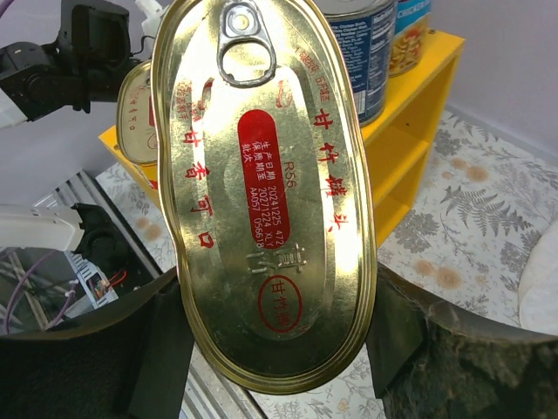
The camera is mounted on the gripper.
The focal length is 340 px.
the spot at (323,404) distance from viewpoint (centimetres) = 51.2
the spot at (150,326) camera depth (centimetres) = 8.1
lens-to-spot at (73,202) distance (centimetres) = 80.3
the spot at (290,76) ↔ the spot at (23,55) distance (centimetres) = 42.9
